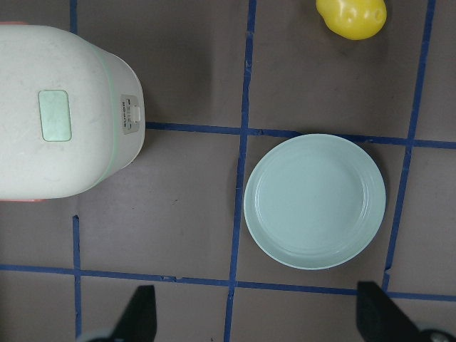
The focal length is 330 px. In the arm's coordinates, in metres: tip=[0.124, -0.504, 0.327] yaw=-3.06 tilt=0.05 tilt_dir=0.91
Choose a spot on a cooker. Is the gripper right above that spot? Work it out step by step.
Cooker: at (64, 113)
Where the gripper would land: (246, 184)
Error right in the picture ≈ -0.163 m
Error up in the picture ≈ 0.094 m
Picture right, in the arm's axes = (cos(yaw), sin(yaw)) = (cos(-3.06), sin(-3.06)) = (-0.997, -0.082)
Picture up, in the arm's axes = (-sin(yaw), cos(yaw)) = (0.082, -0.997)
Move = error right × picture right + error up × picture up = -0.163 × (-0.997, -0.082) + 0.094 × (0.082, -0.997) = (0.170, -0.080) m
Target = tip + move = (0.124, -0.504) + (0.170, -0.080) = (0.294, -0.584) m
Distance to move = √(0.170² + (-0.080)²) = 0.188 m
Lined up (within 0.02 m)? 0.188 ≥ 0.02, so no
